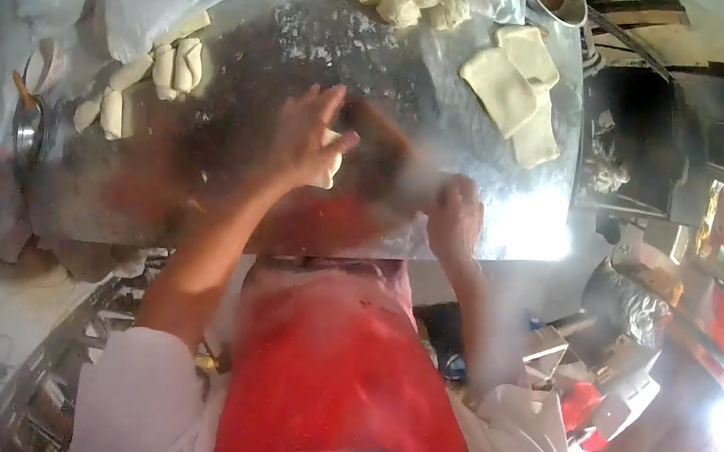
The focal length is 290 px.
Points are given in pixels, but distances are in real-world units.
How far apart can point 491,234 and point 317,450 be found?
1.648ft

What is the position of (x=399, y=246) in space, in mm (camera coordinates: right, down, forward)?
(68, 37, 515)

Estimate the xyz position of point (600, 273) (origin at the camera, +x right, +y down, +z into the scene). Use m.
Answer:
(1.690, 0.324, 1.511)

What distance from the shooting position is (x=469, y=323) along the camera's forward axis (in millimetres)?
413

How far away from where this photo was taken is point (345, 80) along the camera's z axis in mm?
423

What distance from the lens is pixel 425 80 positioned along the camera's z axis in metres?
0.44

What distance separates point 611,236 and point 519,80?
1.79 metres

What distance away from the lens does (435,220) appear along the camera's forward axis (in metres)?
0.44

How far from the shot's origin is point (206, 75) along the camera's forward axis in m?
0.39

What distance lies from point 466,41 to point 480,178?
0.846ft

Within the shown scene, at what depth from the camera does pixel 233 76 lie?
396 millimetres

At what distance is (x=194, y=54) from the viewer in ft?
1.14

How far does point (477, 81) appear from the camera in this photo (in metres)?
0.44

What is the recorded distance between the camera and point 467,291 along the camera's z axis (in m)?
0.41

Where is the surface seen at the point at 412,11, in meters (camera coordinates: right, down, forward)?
(0.080, -0.340, 0.360)
